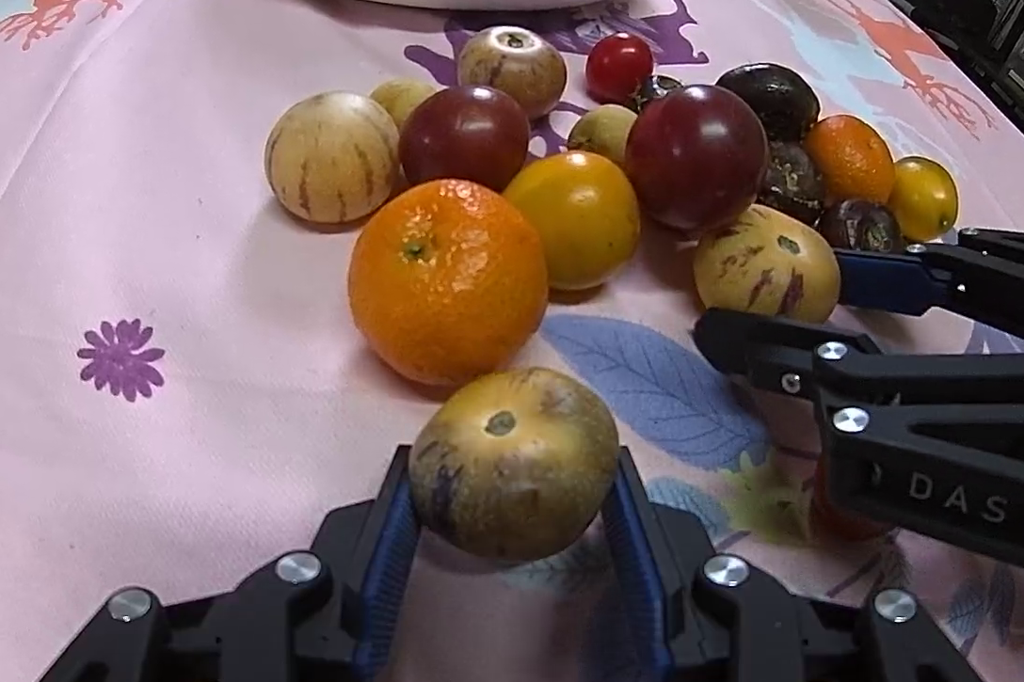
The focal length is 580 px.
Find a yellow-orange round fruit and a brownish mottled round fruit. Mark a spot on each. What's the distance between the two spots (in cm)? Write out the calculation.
Yellow-orange round fruit: pixel (581, 206), depth: about 14.7 cm
Brownish mottled round fruit: pixel (512, 465), depth: about 9.6 cm
Difference across the image: about 5.6 cm
Depth difference = 14.7 - 9.6 = 5.1 cm
Total distance = sqrt(difference across the image^2 + depth difference^2) = sqrt(5.6^2 + 5.1^2) = 7.6 cm
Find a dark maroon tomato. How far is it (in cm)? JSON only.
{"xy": [696, 150], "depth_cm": 13.7}
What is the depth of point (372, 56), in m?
0.226
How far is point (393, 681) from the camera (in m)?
0.096
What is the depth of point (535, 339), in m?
0.156
